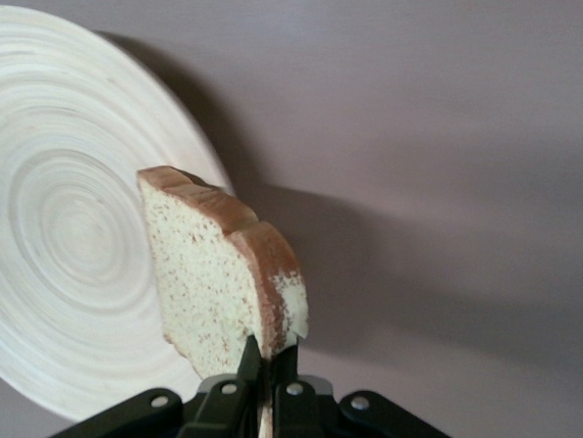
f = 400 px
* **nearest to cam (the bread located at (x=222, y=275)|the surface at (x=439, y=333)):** the bread located at (x=222, y=275)
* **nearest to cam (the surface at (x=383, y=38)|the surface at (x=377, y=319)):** the surface at (x=383, y=38)
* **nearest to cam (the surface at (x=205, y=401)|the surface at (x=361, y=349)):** the surface at (x=205, y=401)
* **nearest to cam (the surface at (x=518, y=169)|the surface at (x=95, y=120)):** the surface at (x=518, y=169)
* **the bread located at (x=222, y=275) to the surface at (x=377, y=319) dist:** 134 mm
